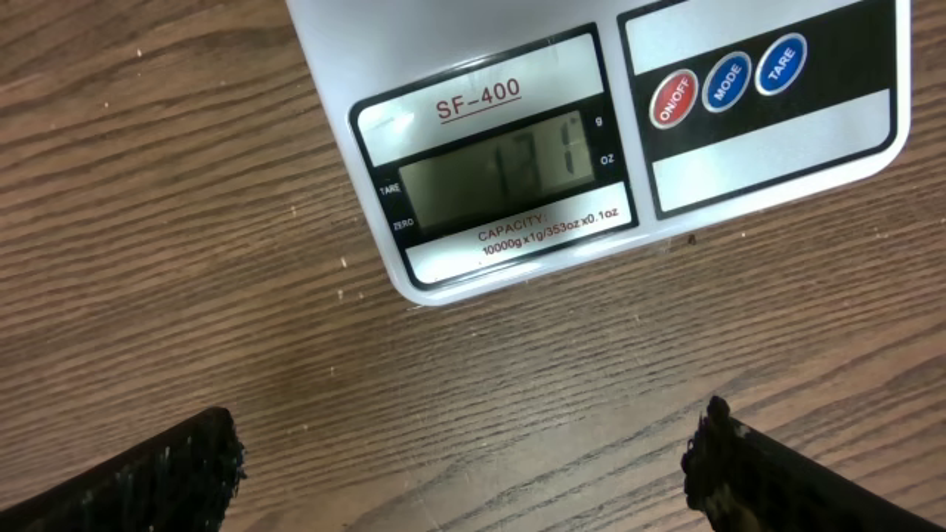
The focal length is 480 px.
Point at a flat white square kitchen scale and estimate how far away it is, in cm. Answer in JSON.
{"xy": [488, 43], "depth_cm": 12.3}
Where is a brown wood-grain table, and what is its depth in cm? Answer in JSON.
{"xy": [176, 222], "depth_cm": 15.6}
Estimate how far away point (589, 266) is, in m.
0.16
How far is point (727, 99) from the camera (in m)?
0.13
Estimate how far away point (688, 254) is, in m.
0.15
